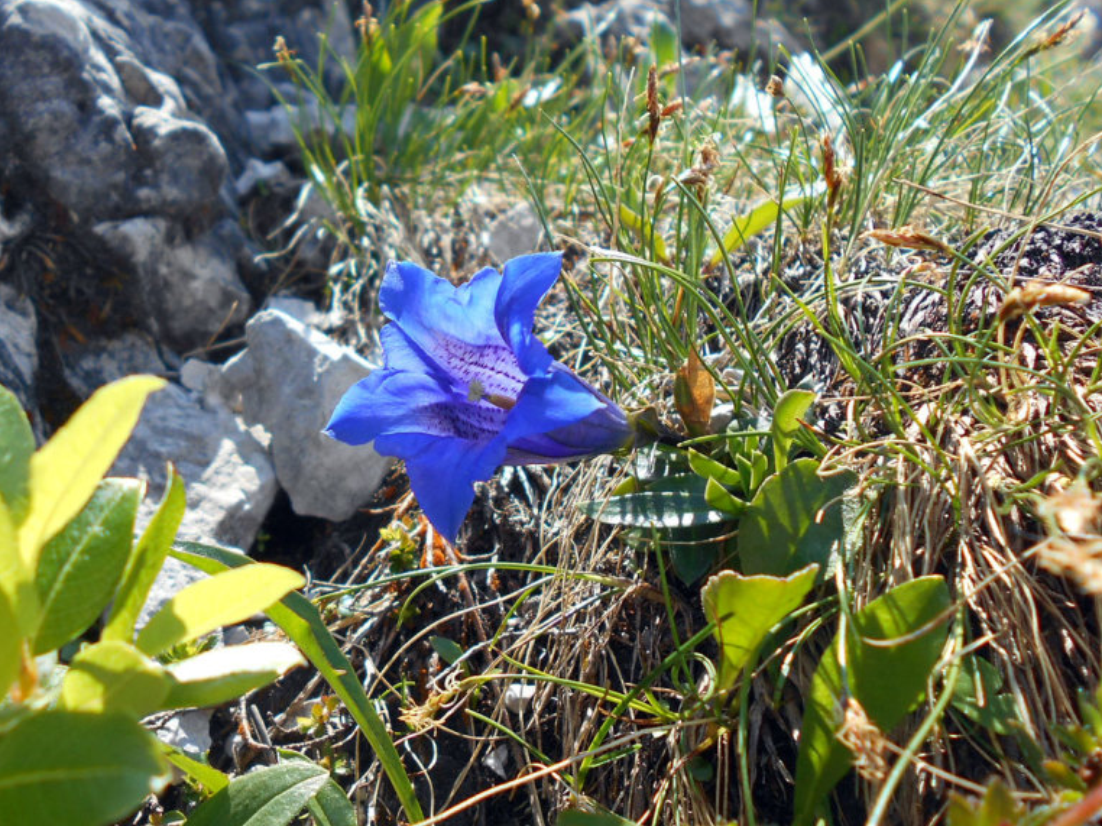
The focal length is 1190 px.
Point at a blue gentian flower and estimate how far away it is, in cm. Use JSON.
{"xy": [470, 386], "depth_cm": 22.0}
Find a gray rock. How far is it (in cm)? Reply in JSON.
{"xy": [302, 411], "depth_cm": 27.3}
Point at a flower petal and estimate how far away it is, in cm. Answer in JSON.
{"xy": [451, 329], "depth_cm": 21.8}
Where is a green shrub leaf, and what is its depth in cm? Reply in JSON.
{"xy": [872, 680], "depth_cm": 17.2}
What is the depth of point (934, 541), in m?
0.19
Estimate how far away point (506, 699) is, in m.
0.22
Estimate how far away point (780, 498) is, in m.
0.19
